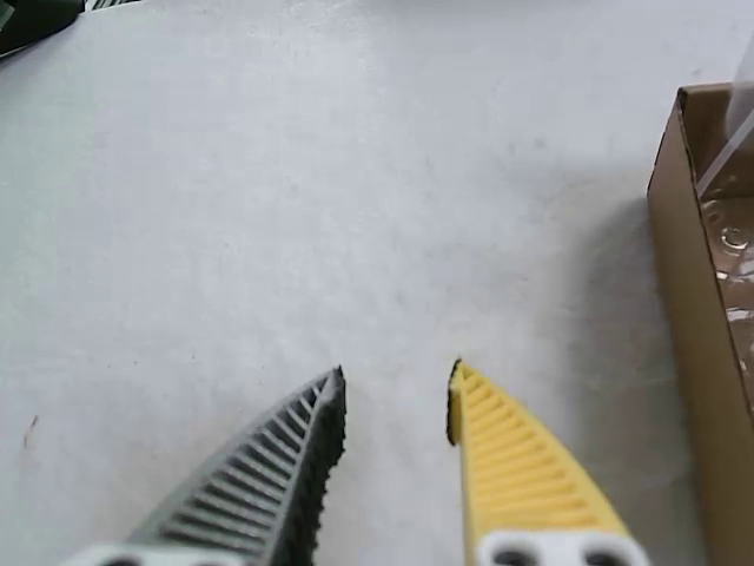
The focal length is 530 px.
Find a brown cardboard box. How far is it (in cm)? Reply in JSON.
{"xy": [713, 376], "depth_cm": 15.4}
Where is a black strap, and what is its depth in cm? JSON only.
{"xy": [27, 20], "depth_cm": 39.1}
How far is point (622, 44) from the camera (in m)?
0.29
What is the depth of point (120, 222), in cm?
27.6
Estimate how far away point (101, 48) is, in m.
0.38
